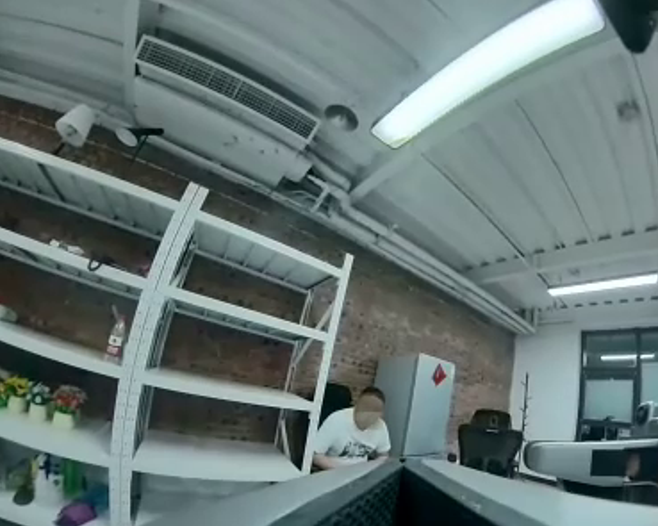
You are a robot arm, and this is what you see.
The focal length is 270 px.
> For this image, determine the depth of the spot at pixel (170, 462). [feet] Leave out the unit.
3.5
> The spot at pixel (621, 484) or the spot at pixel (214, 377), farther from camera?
spot at pixel (214, 377)
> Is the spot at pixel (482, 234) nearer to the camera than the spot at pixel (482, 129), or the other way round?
spot at pixel (482, 129)
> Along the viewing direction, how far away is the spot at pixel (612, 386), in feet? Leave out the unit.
7.6
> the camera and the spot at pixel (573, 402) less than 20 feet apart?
yes
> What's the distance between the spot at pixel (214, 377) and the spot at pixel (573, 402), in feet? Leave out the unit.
15.5
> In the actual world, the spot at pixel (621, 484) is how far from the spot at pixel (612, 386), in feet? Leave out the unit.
15.8
